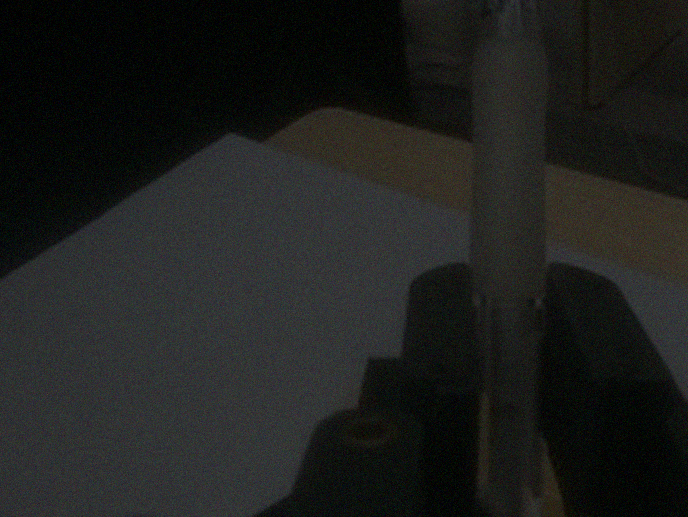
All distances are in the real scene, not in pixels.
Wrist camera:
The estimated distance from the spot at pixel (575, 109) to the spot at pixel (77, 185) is 151.6 centimeters.
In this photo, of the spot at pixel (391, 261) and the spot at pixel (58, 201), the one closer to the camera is the spot at pixel (391, 261).
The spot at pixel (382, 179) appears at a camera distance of 51.5 centimeters.
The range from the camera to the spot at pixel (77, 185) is 59.8 centimeters.
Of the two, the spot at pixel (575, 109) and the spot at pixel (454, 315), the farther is the spot at pixel (575, 109).
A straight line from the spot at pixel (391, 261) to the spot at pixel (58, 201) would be 31.0 centimeters long.
